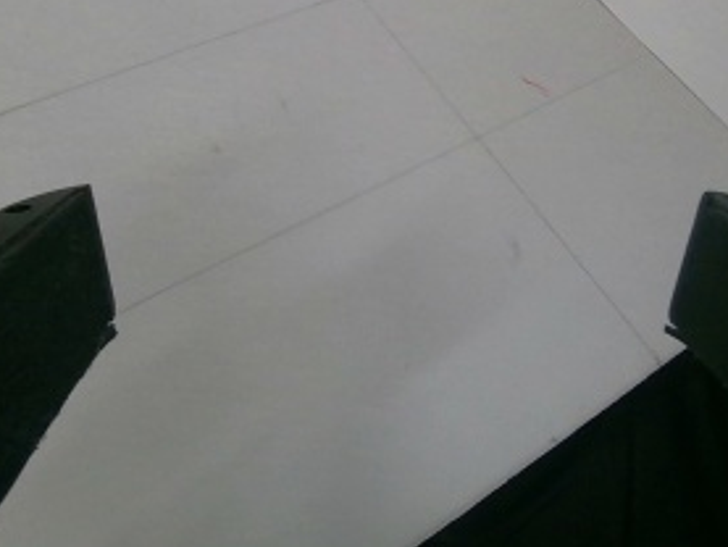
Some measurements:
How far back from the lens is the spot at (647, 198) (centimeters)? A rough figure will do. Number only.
23
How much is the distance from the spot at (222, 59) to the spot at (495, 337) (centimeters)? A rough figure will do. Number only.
15
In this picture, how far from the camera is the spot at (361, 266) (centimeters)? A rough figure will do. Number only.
20
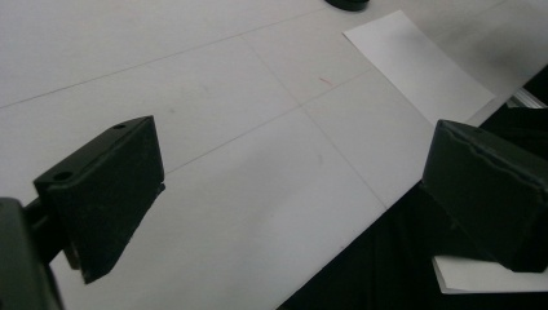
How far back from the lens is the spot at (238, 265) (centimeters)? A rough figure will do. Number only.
17
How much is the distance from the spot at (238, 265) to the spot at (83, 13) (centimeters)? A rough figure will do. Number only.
23
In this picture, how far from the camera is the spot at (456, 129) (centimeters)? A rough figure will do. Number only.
8
